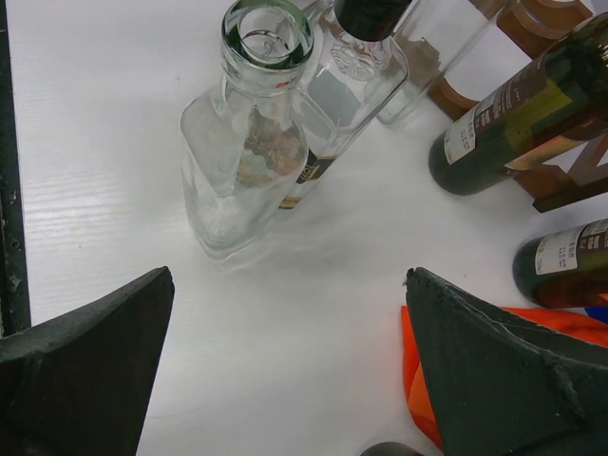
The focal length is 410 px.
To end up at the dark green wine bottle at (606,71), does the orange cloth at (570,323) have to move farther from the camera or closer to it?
Closer.

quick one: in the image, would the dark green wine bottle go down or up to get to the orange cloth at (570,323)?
Down.

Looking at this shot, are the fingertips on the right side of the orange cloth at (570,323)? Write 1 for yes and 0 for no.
0

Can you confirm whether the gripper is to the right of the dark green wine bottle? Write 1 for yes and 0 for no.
0

